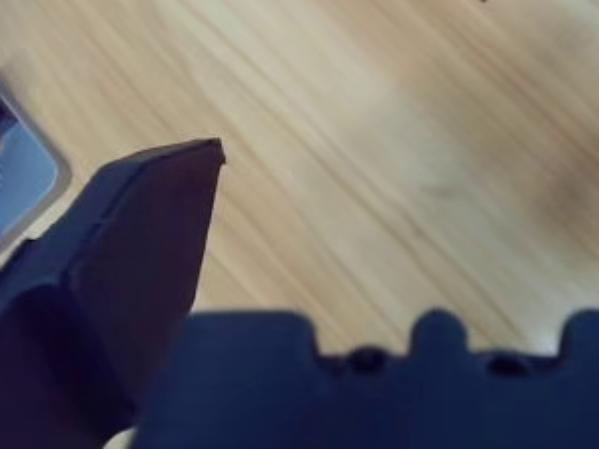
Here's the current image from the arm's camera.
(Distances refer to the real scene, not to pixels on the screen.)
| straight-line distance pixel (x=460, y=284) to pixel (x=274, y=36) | 15cm |
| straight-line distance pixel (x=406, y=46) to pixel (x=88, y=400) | 21cm |
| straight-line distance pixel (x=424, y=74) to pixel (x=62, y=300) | 21cm |
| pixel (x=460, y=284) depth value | 25cm |
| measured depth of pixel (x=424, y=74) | 26cm |
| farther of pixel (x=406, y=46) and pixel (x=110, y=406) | pixel (x=406, y=46) |
